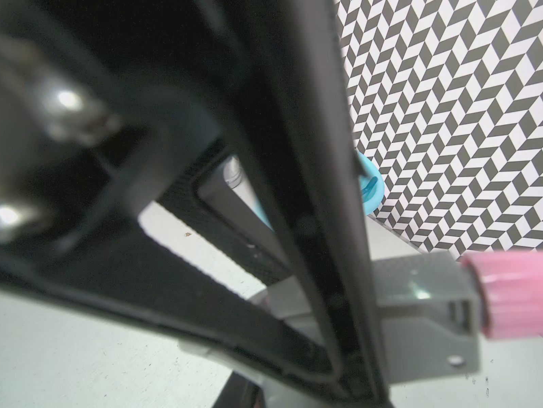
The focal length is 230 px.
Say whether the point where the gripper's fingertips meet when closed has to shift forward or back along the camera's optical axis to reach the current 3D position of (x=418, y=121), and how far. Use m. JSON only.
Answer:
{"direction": "forward", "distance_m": 0.347}

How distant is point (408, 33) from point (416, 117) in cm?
13.8

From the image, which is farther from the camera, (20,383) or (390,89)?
(390,89)

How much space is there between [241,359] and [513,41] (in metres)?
0.52

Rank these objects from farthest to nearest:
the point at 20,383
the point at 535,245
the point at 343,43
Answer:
the point at 343,43 > the point at 535,245 > the point at 20,383

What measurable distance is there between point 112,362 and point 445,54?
65.5cm

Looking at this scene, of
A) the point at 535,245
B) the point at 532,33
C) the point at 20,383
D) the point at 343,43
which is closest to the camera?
the point at 20,383

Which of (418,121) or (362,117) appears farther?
(362,117)

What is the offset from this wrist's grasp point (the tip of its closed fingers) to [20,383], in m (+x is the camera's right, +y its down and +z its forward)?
(-0.288, 0.130, 0.172)

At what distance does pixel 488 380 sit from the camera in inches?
13.04

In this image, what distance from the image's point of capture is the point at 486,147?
14.83 inches

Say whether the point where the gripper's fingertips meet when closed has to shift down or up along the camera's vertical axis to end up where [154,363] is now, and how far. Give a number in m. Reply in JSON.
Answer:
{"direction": "down", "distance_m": 0.134}

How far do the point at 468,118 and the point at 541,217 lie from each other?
0.645ft

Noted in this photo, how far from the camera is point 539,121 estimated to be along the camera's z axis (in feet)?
1.06

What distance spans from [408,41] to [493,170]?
26.4cm

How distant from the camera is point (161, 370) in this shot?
11.31 inches

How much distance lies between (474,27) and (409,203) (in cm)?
30.0

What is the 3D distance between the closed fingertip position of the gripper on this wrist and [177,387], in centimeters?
27.1

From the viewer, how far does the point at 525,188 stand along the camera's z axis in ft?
1.17

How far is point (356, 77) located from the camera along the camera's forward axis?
0.50 m

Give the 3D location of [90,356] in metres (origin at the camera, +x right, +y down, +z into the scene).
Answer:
(-0.222, 0.174, 0.289)

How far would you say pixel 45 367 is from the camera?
27.7 centimetres

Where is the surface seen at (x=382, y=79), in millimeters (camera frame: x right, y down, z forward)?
(230, -238, 460)

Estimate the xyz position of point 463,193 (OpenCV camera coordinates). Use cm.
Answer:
(37.5, -1.9, 41.9)

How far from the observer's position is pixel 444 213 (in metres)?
0.45

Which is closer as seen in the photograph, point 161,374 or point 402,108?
point 161,374

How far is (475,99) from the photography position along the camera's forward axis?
367mm
